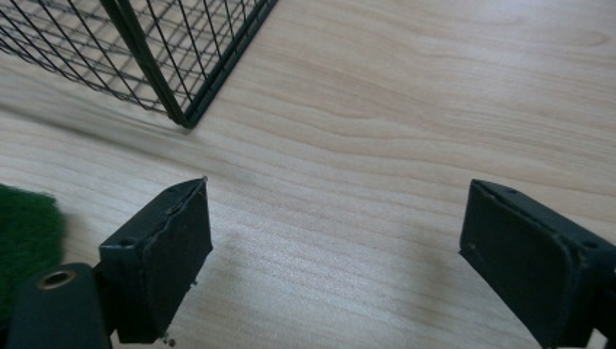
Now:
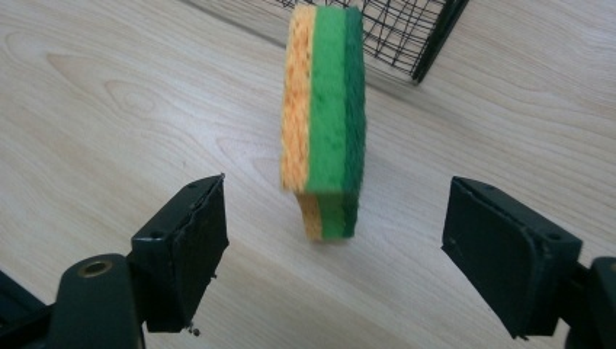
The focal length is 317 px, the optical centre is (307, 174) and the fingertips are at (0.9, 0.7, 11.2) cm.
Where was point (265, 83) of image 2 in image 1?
out of view
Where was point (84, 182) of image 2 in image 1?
out of view
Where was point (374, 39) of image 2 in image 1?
[127, 78]
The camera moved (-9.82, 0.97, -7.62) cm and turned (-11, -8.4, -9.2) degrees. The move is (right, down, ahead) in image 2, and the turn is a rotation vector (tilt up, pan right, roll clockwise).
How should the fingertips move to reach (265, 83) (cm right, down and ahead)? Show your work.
In image 1: out of view, so can't triangulate
Depth by eye ≈ 21.8 cm
Right of the camera = (x - centre x) * depth / focal length = (265 - 307) * 21.8 / 317 = -2.9 cm
Down from the camera = (y - centre y) * depth / focal length = (83 - 174) * 21.8 / 317 = -6.3 cm
Offset = (right, down, depth) - fingertips = (-2.9, -6.3, 21.8) - (0.9, 0.7, 11.2) = (-3.8, -7.0, 10.6) cm
If I closed now, would that point be between the fingertips? no
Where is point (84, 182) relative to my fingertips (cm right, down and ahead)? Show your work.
In image 1: out of view, so can't triangulate
Depth by eye ≈ 20.5 cm
Right of the camera = (x - centre x) * depth / focal length = (84 - 307) * 20.5 / 317 = -14.4 cm
Down from the camera = (y - centre y) * depth / focal length = (182 - 174) * 20.5 / 317 = 0.5 cm
Offset = (right, down, depth) - fingertips = (-14.4, 0.5, 20.5) - (0.9, 0.7, 11.2) = (-15.3, -0.2, 9.3) cm
If I closed now, would that point be between the fingertips? no
